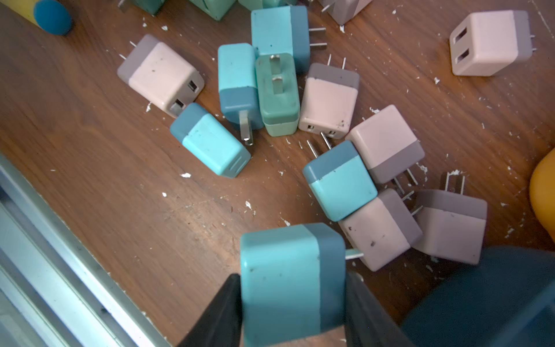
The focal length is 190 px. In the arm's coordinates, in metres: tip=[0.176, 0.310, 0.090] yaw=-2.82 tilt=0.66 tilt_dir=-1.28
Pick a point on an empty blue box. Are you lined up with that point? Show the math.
Empty blue box: at (495, 294)
Where the gripper would land, going straight down: (287, 285)
Error right in the image ≈ 0.125 m
Error up in the image ≈ -0.011 m
Image right, in the arm's axes = (cos(yaw), sin(yaw)) = (cos(-2.82), sin(-2.82)) = (-0.949, -0.316)
Image up, in the arm's axes = (-sin(yaw), cos(yaw)) = (0.316, -0.949)
Move = error right · image right + error up · image up = 0.125 · (-0.949, -0.316) + (-0.011) · (0.316, -0.949) = (-0.122, -0.029) m
Goal = tip + move = (0.176, 0.310) + (-0.122, -0.029) = (0.054, 0.281) m
Length of the move = √((-0.122)² + (-0.029)²) = 0.125 m
Lined up (within 0.02 m)? 0.125 ≥ 0.02, so no
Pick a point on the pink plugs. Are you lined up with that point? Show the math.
Pink plugs: at (381, 231)
Where the gripper would land, going straight down: (287, 285)
Error right in the image ≈ 0.073 m
Error up in the image ≈ 0.021 m
Image right, in the arm's axes = (cos(yaw), sin(yaw)) = (cos(-2.82), sin(-2.82)) = (-0.949, -0.316)
Image up, in the arm's axes = (-sin(yaw), cos(yaw)) = (0.316, -0.949)
Move = error right · image right + error up · image up = 0.073 · (-0.949, -0.316) + 0.021 · (0.316, -0.949) = (-0.063, -0.043) m
Goal = tip + move = (0.176, 0.310) + (-0.063, -0.043) = (0.113, 0.267) m
Length of the move = √((-0.063)² + (-0.043)²) = 0.076 m
Lined up (within 0.02 m)? 0.076 ≥ 0.02, so no
